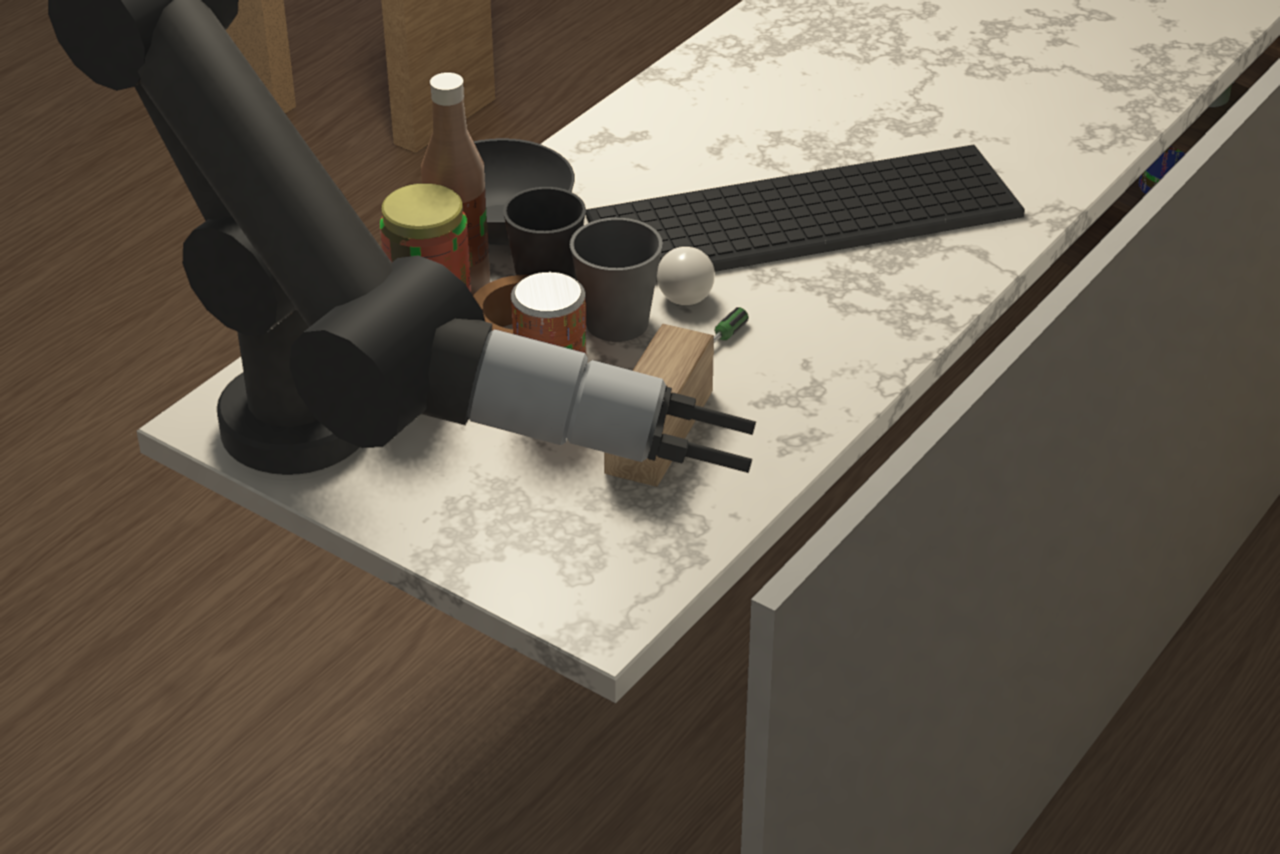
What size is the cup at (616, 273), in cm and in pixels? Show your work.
True size ≈ 11.9 cm
Edge pixels: (616, 218), (616, 341)
Size in the image = 341 - 218 = 123 px
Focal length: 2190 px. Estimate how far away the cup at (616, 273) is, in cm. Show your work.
Depth = focal length · true size / size in the image = 2190 · 11.9 / 123 = 211.9 cm
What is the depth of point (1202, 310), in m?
2.22
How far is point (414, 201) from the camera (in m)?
2.03
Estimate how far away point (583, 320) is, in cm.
196.4
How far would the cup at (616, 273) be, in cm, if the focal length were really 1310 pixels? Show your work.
Depth = focal length · true size / size in the image = 1310 · 11.9 / 123 = 126.7 cm
